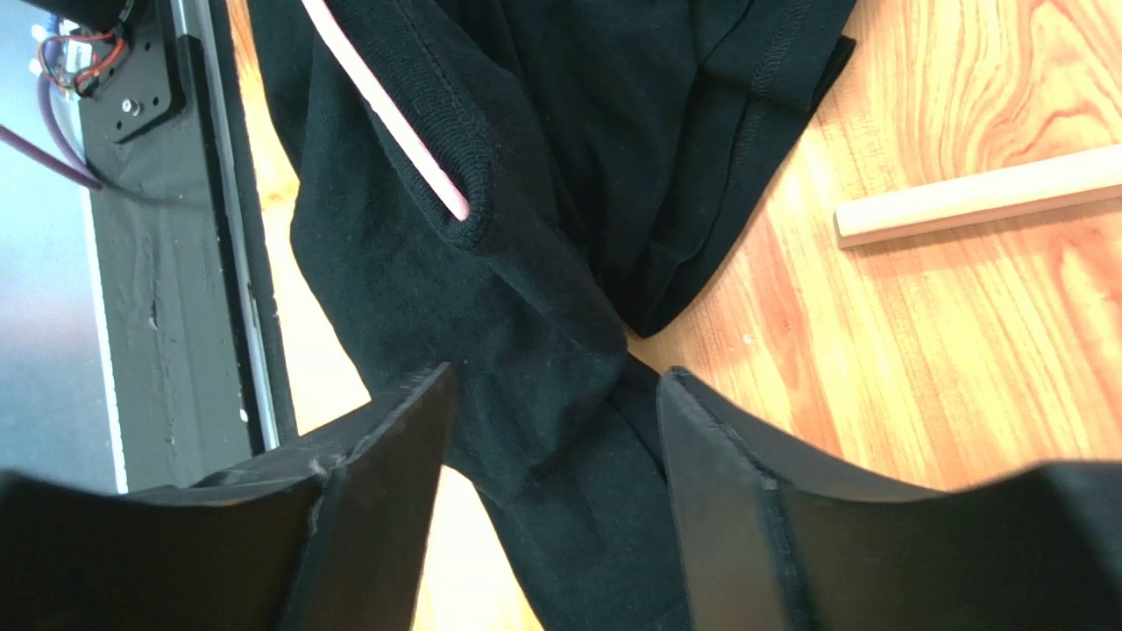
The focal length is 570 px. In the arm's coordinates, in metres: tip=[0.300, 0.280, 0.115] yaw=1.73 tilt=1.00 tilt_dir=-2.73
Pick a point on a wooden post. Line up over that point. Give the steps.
Wooden post: at (975, 197)
Where the gripper would land: (631, 369)
Offset right in the picture ≈ 0.117 m
Offset up in the picture ≈ 0.055 m
Picture right, in the arm's axes = (cos(yaw), sin(yaw)) = (cos(1.73), sin(1.73)) = (-0.159, 0.987)
Picture up, in the arm's axes = (-sin(yaw), cos(yaw)) = (-0.987, -0.159)
Move = offset right × picture right + offset up × picture up = 0.117 × (-0.159, 0.987) + 0.055 × (-0.987, -0.159) = (-0.073, 0.107) m
Goal = tip + move = (0.300, 0.280) + (-0.073, 0.107) = (0.227, 0.387) m
Distance to move = √((-0.073)² + 0.107²) = 0.130 m
Already lined up (within 0.02 m)? 0.130 ≥ 0.02, so no
